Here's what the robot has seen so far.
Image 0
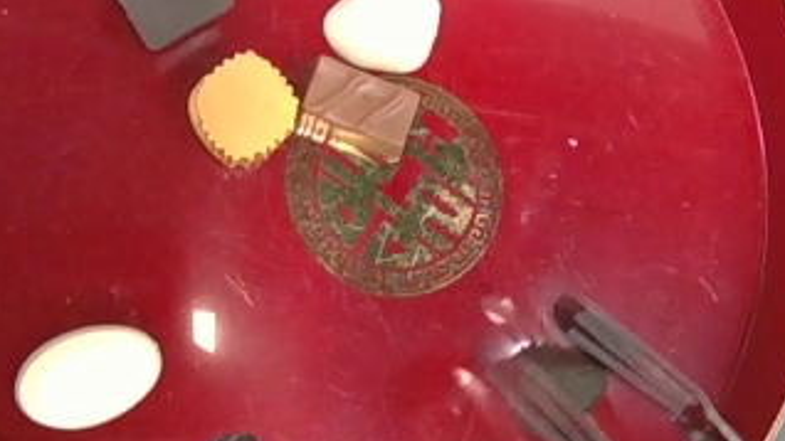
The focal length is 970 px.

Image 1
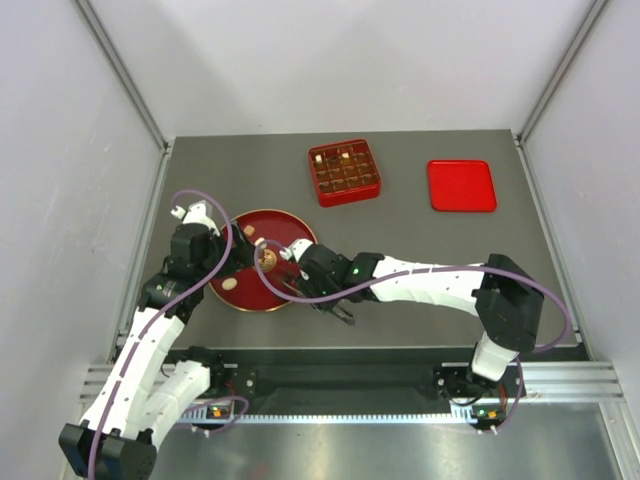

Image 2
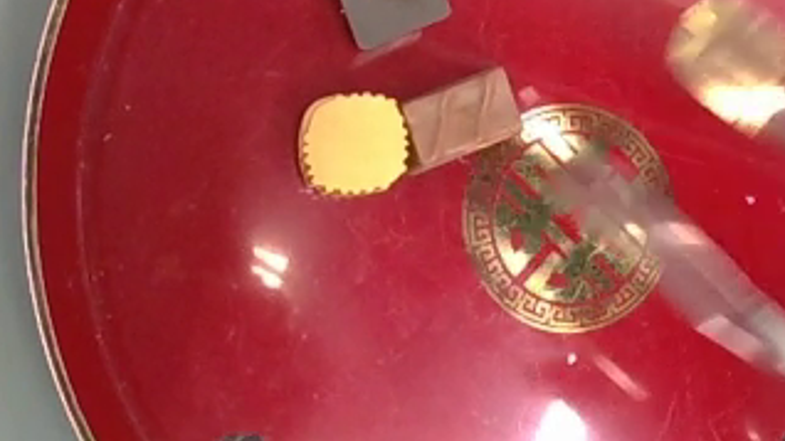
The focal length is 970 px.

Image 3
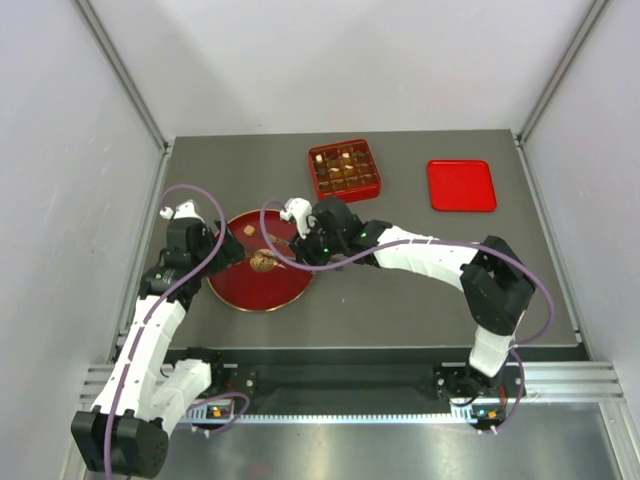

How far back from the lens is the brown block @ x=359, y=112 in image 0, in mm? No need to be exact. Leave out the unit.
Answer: 294
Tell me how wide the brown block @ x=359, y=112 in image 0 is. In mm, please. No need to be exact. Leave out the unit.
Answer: 33
